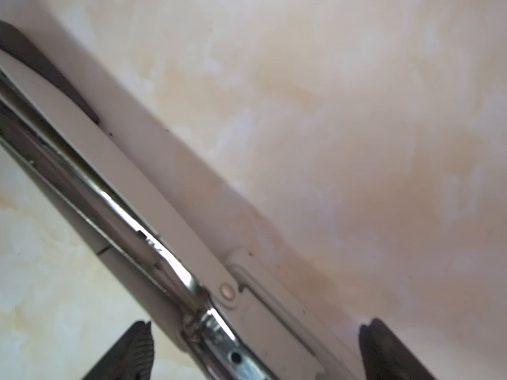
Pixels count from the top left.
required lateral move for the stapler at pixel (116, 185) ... left
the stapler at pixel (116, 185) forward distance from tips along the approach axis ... 1 inch
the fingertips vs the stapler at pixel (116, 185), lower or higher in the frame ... lower
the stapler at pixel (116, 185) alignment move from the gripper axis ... left: 4.5 cm, then up: 3.7 cm
